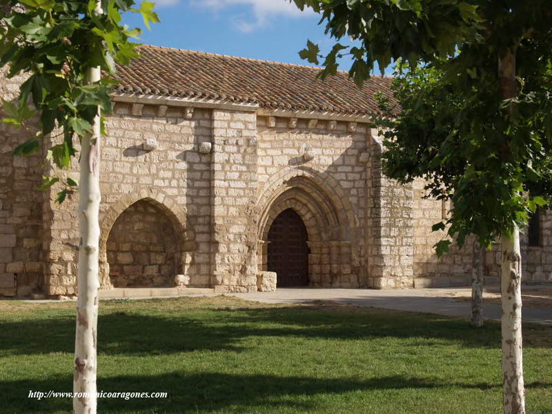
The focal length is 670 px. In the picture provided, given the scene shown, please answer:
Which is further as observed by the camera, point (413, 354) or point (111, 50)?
point (413, 354)

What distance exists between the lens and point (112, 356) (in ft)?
24.9

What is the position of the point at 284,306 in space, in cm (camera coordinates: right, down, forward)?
(17, 199, 1346)

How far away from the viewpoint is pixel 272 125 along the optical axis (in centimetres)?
1755

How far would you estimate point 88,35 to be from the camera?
3037mm

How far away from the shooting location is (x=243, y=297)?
1537 centimetres

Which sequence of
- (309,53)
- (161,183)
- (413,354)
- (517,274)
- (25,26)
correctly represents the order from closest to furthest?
(25,26) → (309,53) → (517,274) → (413,354) → (161,183)

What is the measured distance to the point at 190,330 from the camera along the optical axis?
974cm

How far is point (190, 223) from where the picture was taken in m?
16.3

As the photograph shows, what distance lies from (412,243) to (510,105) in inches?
579

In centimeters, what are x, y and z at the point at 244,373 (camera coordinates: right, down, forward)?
(-32, 169, 680)

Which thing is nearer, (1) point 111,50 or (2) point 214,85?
(1) point 111,50

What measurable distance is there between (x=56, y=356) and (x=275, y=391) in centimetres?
292

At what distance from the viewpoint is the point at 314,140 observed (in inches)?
714

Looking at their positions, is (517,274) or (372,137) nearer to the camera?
(517,274)

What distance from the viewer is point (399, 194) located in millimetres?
18656

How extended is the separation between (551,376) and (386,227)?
38.1ft

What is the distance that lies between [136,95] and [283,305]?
5.98m

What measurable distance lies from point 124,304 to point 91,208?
10610 mm

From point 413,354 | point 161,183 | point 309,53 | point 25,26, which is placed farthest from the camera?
point 161,183

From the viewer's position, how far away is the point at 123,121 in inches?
612

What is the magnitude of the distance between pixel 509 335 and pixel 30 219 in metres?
12.7

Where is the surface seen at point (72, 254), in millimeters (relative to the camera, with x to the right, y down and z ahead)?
(-4505, 1048, 14836)
